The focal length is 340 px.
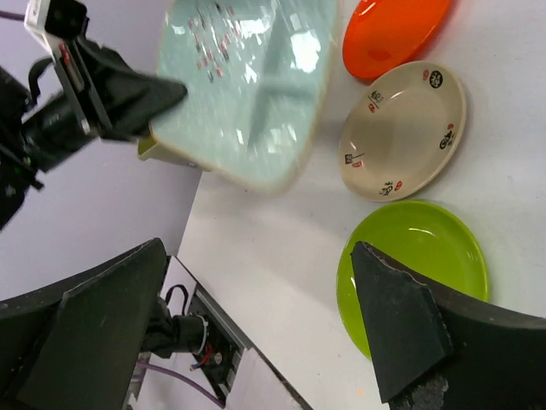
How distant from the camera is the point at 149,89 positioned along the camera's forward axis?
1.040ft

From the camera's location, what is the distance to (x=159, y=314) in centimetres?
53.8

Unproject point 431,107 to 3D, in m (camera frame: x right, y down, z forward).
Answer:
(0.157, -0.096, 0.335)

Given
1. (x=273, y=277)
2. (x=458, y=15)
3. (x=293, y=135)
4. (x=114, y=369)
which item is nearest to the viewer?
(x=114, y=369)

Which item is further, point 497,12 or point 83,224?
point 83,224

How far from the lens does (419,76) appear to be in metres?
0.35

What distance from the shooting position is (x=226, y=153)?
0.24 m

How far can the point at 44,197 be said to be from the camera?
2.325 ft

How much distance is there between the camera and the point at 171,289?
0.82m

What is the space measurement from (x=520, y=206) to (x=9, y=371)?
303 mm

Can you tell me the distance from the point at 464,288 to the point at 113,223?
74.1 cm

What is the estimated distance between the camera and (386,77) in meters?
0.38

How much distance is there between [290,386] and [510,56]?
411 mm

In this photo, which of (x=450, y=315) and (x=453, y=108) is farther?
(x=453, y=108)

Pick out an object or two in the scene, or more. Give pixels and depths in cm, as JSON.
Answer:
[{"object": "orange plate", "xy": [393, 30], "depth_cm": 39.8}, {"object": "cream patterned plate", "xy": [402, 131], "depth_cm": 35.9}, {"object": "pale mint plate", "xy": [246, 82], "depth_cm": 24.1}, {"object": "lime green plate", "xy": [419, 256], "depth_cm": 30.5}]

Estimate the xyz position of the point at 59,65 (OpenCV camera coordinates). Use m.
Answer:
(-0.201, -0.131, 0.317)

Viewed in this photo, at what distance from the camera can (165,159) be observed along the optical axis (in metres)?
0.65
